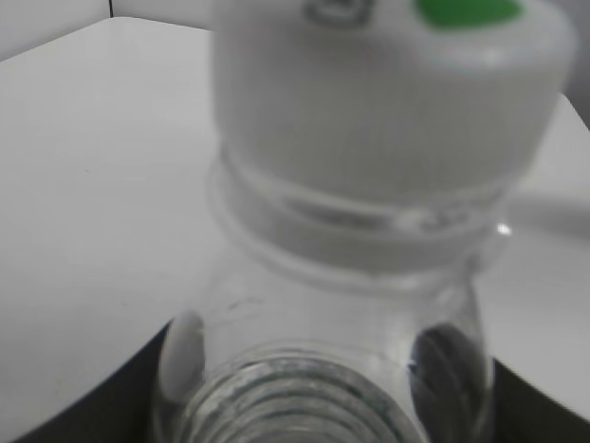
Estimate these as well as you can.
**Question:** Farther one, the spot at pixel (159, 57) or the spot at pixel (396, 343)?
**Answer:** The spot at pixel (159, 57).

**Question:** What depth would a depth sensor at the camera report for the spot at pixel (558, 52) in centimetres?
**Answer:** Around 50.7 cm.

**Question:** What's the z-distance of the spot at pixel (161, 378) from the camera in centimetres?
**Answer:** Around 8.9 cm.

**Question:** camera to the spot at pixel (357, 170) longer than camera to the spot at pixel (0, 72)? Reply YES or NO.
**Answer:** NO.

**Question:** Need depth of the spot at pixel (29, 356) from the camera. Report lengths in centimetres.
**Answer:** Around 20.7 cm.

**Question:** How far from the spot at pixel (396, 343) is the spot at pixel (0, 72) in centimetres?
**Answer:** Around 42.8 cm.

